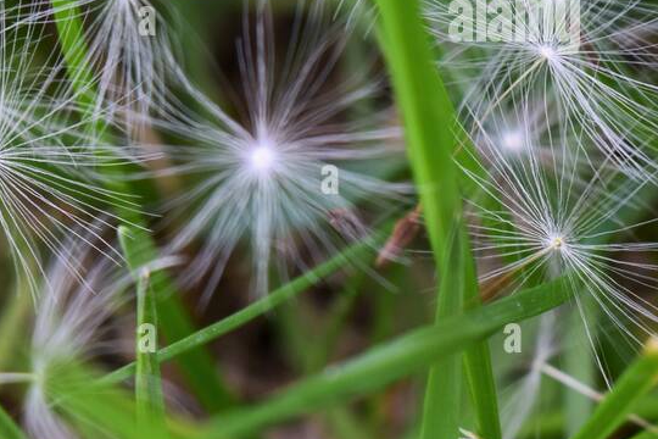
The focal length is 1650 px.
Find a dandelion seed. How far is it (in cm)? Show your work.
Location: (275, 155)
Opposite edges: (208, 276), (335, 40)
Apparent span = √((335 - 208)² + (276 - 40)²) = 268 px
Real span ≈ 1.4 cm
Distance from the camera = focal length × real span / apparent span = 1650 × 1.4 / 268 = 8.6 cm
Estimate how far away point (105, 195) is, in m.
0.08
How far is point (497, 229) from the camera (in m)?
0.08
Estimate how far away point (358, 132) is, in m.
0.09
